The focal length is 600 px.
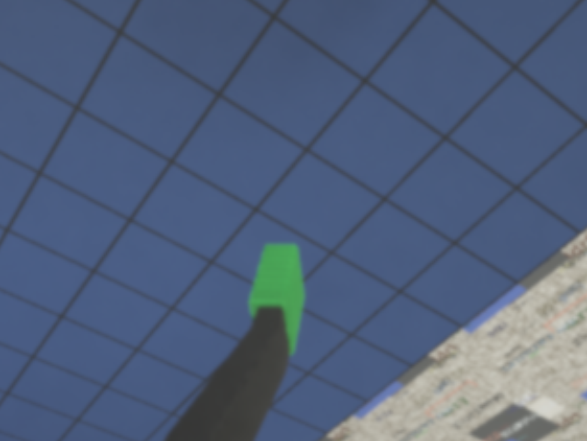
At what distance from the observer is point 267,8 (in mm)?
224

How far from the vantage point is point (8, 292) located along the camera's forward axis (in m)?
0.350

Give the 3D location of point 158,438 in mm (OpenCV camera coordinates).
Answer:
(-80, 135, 422)

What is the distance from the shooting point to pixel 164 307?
0.341 metres

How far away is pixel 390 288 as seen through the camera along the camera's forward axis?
0.308 metres

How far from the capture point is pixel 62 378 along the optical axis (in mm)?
393

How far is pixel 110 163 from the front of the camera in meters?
0.285

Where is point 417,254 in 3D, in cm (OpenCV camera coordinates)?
(6.1, 1.6, 29.0)

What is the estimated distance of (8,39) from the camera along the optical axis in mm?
253

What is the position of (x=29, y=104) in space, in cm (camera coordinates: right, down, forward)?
(-10.5, -4.9, 27.1)

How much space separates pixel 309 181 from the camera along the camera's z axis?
0.273m

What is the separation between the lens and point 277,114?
9.96 inches
